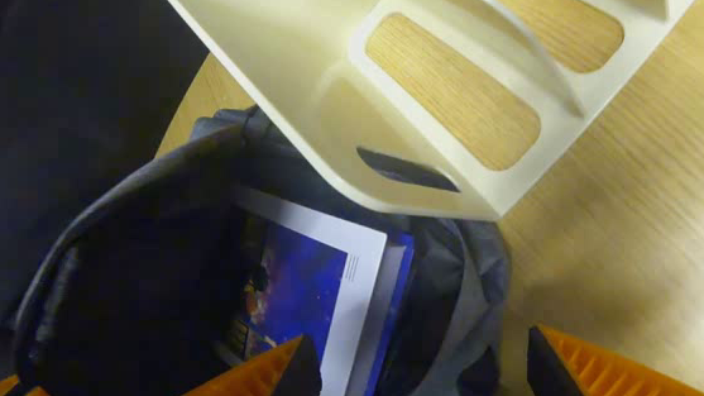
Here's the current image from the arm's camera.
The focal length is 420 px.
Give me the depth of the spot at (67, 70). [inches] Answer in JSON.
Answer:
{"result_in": 15.7}
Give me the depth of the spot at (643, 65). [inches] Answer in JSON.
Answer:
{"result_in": 6.8}
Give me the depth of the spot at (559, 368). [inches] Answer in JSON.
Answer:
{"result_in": 4.1}
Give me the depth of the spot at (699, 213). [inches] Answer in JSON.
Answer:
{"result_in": 5.9}
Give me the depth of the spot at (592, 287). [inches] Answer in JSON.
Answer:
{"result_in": 7.3}
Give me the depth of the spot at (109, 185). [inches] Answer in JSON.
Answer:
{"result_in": 21.5}
